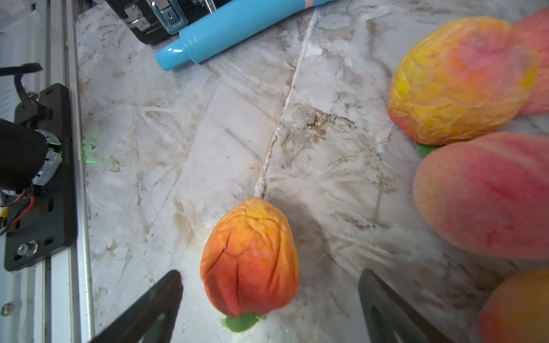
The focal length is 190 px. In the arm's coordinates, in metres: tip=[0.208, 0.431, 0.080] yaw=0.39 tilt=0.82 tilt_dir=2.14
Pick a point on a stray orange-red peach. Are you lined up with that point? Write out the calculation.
Stray orange-red peach: at (250, 237)
Spot straight below the gripper: (274, 278)
Error right in the picture ≈ -0.014 m
Error up in the picture ≈ 0.019 m
Picture right, in the arm's axes = (cos(yaw), sin(yaw)) = (cos(0.39), sin(0.39)) = (0.925, 0.380)
Picture up, in the arm's axes = (-sin(yaw), cos(yaw)) = (-0.380, 0.925)
Move = error right · picture right + error up · picture up = -0.014 · (0.925, 0.380) + 0.019 · (-0.380, 0.925) = (-0.020, 0.012) m
Target = tip + move = (0.208, 0.431) + (-0.020, 0.012) = (0.188, 0.443) m
Distance to move = √((-0.020)² + 0.012²) = 0.023 m
Lined up (within 0.02 m)? 0.023 ≥ 0.02, so no
